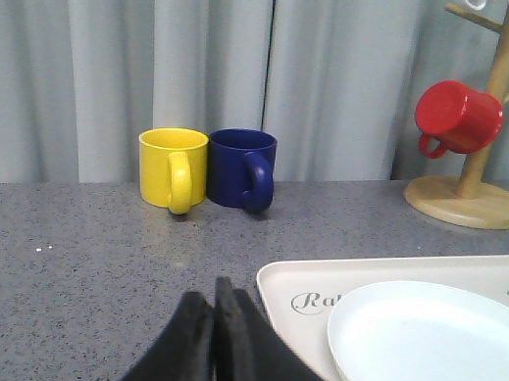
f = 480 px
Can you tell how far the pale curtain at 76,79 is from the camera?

Close to 61.7 cm.

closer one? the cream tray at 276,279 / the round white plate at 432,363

It looks like the round white plate is nearer.

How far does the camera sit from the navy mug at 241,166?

The camera is 58.7 cm from the navy mug at 241,166.

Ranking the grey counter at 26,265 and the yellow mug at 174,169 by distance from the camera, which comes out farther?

I'd go with the yellow mug.

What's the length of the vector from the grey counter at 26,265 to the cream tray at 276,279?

approx 24.7 cm

